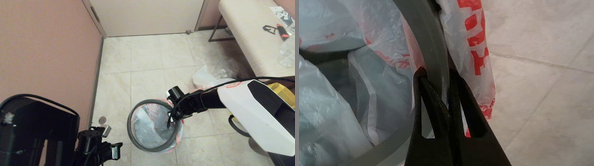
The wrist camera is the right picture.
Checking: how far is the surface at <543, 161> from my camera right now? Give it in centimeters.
The camera is 67.5 cm from the surface at <543, 161>.
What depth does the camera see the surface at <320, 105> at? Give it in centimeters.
Somewhere near 19.4 cm.
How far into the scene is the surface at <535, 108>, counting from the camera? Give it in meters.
Looks like 0.521 m.
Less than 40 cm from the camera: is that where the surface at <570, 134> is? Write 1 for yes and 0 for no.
0
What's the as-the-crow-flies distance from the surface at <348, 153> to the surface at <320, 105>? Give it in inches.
They're about 2.2 in apart.
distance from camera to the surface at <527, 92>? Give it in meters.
The depth is 0.487 m.
